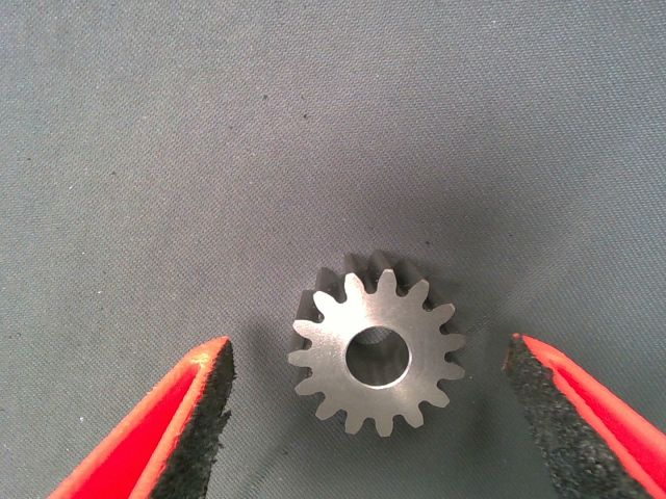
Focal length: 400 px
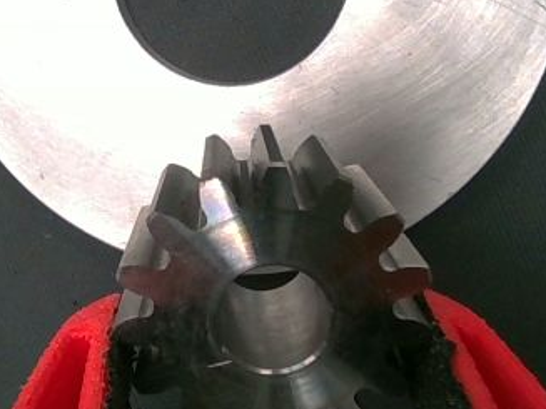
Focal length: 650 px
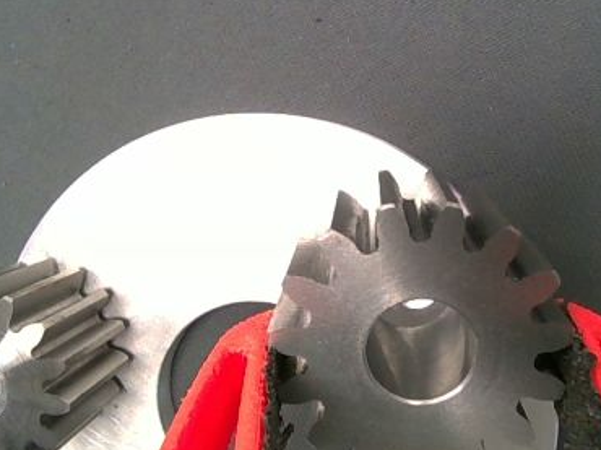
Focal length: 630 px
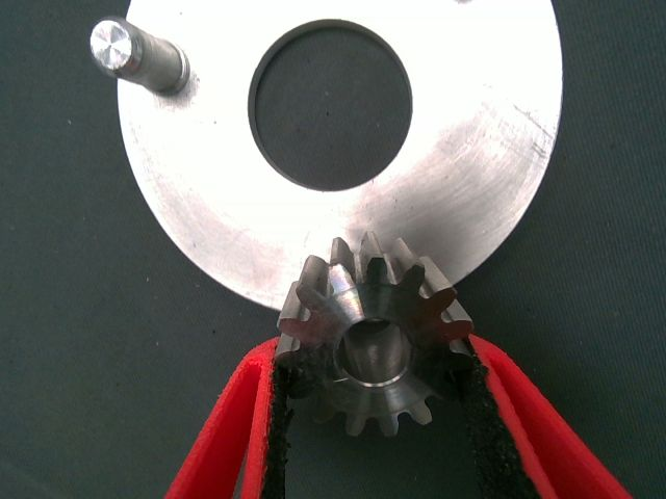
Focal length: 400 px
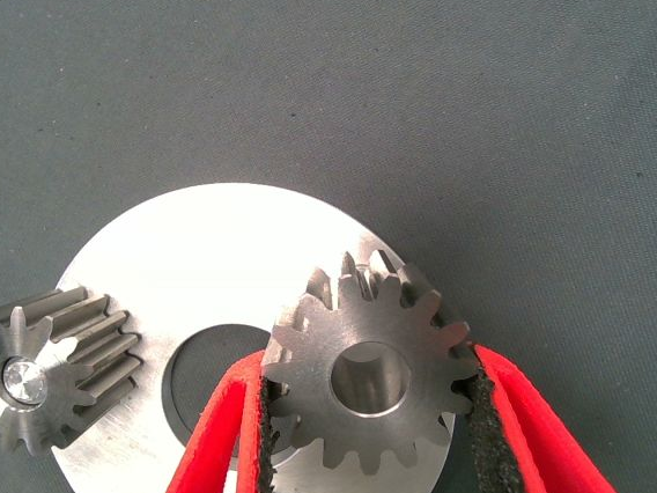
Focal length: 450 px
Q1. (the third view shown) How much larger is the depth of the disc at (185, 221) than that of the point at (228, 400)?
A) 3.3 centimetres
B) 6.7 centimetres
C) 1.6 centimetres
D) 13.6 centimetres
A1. B)

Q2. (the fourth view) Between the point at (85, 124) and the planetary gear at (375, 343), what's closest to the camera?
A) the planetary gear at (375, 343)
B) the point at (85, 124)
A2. A)

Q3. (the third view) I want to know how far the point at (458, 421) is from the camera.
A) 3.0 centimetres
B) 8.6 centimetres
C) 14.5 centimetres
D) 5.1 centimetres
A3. B)

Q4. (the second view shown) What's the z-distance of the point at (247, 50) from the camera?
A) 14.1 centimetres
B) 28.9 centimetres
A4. A)

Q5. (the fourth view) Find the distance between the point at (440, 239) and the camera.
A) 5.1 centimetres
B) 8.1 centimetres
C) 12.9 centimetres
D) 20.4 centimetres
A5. C)

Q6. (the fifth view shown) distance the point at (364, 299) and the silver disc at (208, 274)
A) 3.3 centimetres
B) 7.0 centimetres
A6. B)

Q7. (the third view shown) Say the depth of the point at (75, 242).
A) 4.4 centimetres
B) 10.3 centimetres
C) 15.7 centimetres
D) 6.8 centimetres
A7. C)

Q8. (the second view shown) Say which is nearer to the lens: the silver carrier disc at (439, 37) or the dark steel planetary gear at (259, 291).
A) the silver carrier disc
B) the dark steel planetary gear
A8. B)

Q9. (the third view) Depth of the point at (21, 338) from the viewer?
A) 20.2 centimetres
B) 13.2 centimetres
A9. B)

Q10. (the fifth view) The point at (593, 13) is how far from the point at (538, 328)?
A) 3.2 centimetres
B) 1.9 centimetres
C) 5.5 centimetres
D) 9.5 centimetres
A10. D)

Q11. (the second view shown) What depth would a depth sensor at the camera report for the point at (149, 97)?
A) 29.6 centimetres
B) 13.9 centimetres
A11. B)

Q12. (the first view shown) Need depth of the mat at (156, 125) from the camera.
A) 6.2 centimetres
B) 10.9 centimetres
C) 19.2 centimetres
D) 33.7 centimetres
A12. B)

